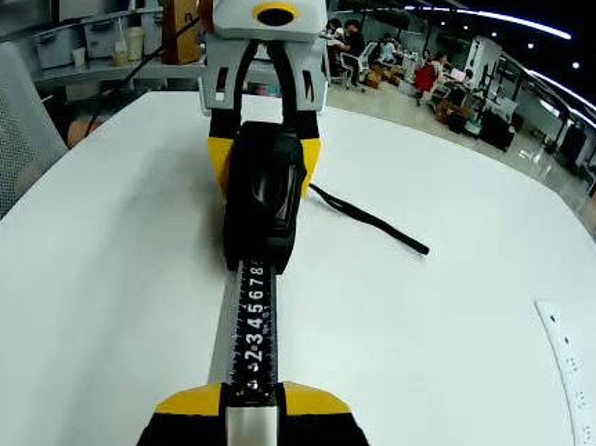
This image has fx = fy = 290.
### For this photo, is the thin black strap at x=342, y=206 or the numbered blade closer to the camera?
the numbered blade

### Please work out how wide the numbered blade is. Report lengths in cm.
2.0 centimeters

